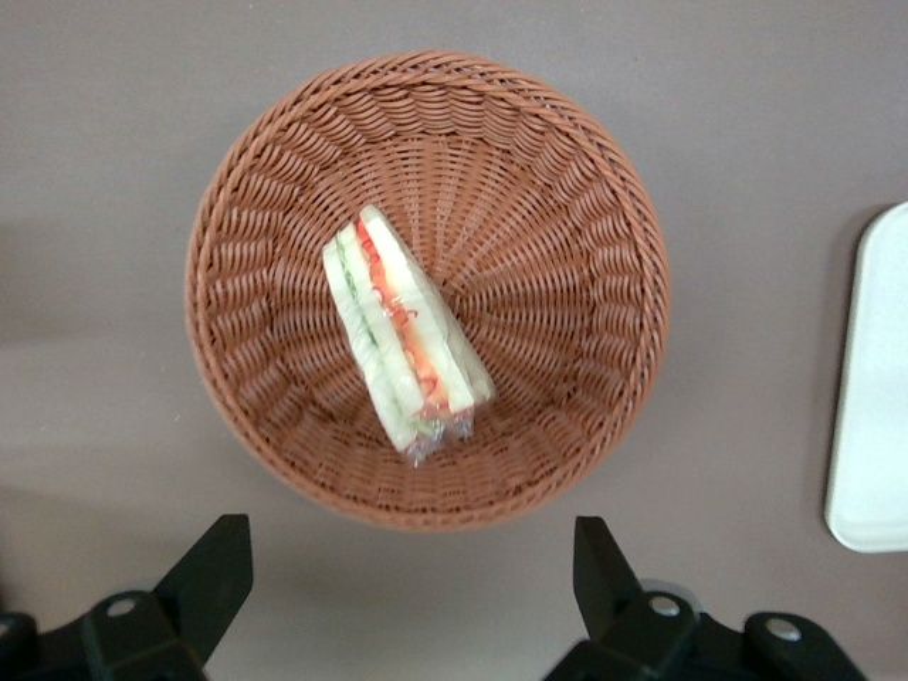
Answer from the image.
Find which of the sandwich and the cream tray lies farther from the camera.
a. the sandwich
b. the cream tray
b. the cream tray
How wide does the round reddish-brown wicker basket measure?
a. 0.062 meters
b. 0.134 meters
c. 0.290 meters
c. 0.290 meters
Compute the depth of the round reddish-brown wicker basket in camera coordinates.
a. 0.224 meters
b. 0.337 meters
b. 0.337 meters
